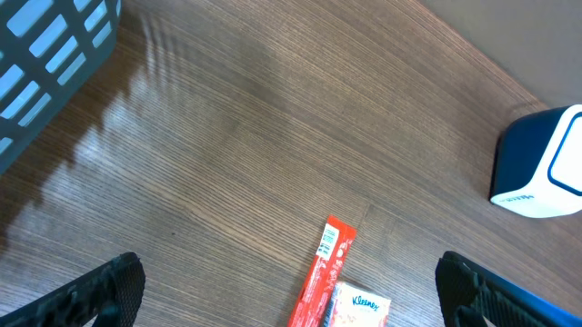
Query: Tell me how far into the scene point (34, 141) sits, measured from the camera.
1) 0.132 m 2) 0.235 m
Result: 2)
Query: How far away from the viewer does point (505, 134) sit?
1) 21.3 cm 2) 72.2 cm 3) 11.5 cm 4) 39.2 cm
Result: 4)
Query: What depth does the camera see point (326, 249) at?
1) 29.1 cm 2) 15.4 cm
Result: 1)
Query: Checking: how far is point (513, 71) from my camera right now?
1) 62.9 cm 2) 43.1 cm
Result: 2)
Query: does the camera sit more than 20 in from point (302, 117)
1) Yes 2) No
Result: 2)
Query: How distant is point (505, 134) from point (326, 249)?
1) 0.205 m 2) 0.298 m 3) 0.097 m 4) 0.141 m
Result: 2)
